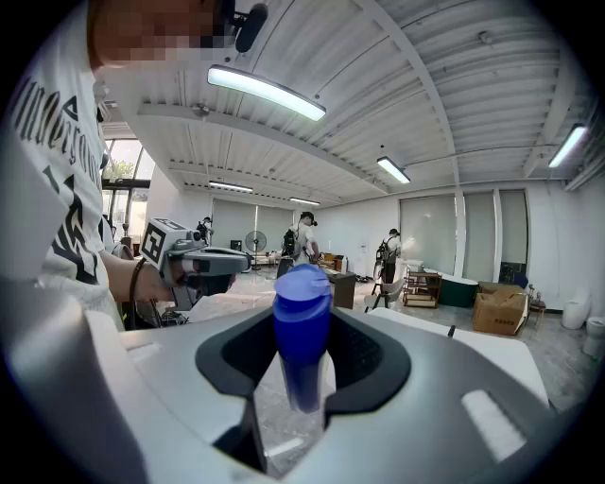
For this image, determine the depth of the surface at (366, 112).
around 141.1 cm

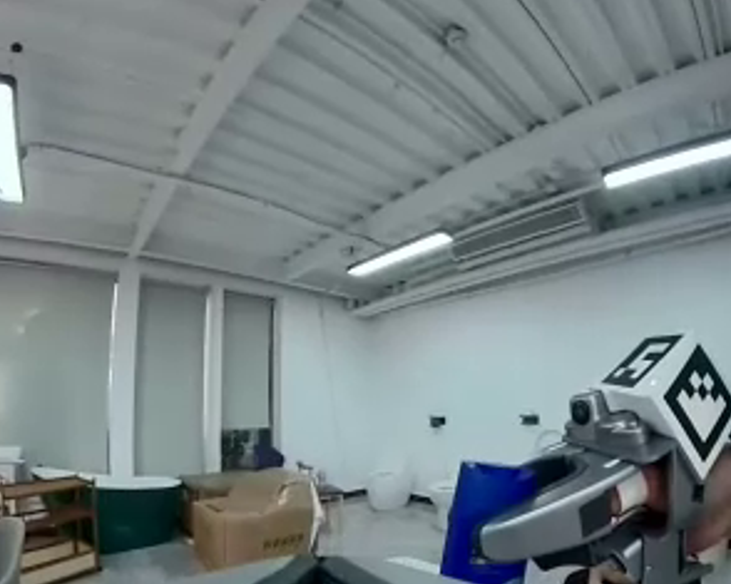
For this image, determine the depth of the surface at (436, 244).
around 334.7 cm

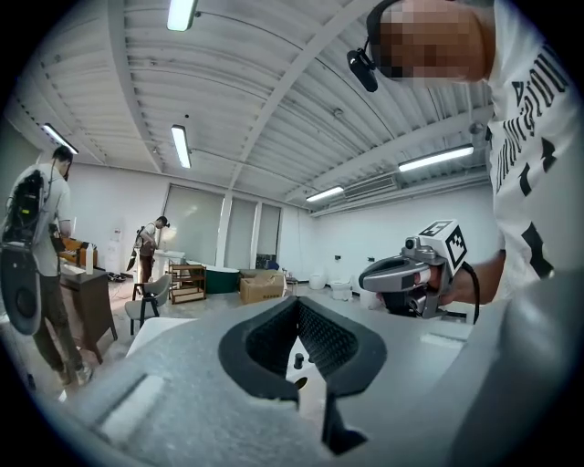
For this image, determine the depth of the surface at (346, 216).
around 428.3 cm

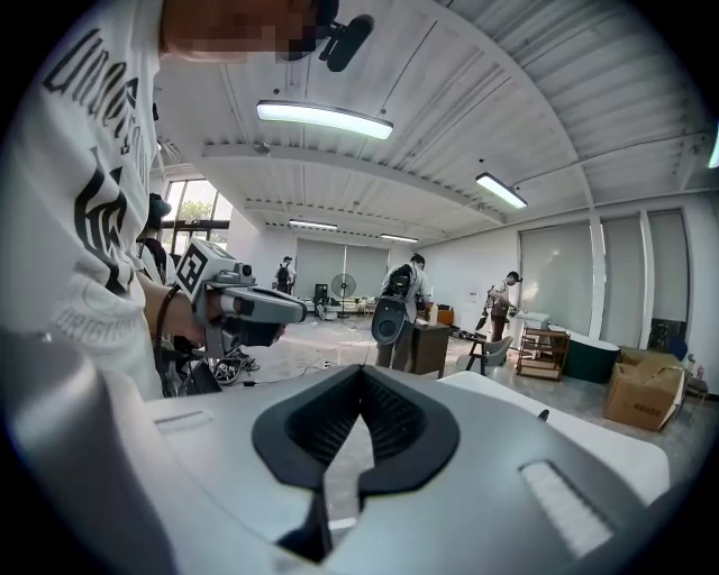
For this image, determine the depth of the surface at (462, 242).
around 457.0 cm

